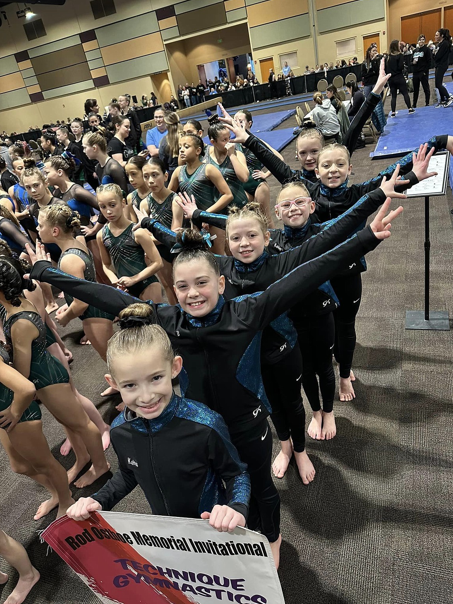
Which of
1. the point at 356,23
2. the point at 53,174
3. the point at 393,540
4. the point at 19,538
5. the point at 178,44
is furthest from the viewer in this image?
the point at 178,44

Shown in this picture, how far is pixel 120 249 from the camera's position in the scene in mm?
3121

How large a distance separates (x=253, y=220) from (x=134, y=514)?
52.4 inches

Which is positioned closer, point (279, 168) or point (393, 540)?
point (393, 540)

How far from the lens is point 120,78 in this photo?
2470cm

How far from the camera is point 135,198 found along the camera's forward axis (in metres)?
4.06

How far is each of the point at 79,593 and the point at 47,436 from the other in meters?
1.43

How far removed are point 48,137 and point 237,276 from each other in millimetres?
7044

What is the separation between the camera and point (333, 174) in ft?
8.01

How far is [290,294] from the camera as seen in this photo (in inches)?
61.6

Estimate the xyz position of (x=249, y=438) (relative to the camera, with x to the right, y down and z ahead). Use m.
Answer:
(0.10, 0.57, 1.74)

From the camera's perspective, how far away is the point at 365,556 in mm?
1968

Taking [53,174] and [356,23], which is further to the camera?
[356,23]

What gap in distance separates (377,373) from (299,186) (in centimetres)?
160

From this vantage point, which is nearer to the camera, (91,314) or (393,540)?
(393,540)

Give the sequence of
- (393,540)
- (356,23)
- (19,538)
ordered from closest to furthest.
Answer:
(393,540) < (19,538) < (356,23)

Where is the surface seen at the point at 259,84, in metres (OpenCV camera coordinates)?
(1.66, -10.92, 20.74)

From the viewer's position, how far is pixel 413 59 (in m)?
9.86

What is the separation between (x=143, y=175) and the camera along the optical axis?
3575 millimetres

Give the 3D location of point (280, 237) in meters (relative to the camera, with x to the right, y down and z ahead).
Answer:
(0.31, -0.37, 2.39)

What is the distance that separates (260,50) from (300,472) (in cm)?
2464

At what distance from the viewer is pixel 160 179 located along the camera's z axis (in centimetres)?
353

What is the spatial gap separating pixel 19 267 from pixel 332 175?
1.87m
